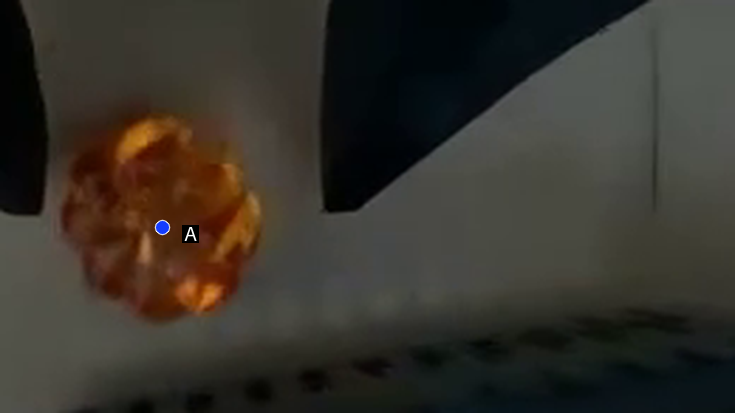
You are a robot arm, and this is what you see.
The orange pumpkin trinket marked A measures 2.2 centimetres across.
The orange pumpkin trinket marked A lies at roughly 10.5 centimetres from the camera.
